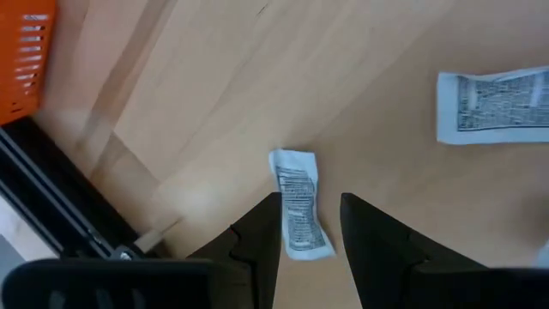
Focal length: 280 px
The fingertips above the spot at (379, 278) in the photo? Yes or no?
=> yes
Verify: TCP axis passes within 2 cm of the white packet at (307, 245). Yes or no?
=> no
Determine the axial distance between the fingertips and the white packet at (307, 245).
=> around 3.5 cm
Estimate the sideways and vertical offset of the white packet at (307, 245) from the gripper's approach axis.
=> right by 0.7 cm / down by 4.6 cm
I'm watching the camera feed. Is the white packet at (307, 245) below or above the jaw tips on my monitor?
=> below
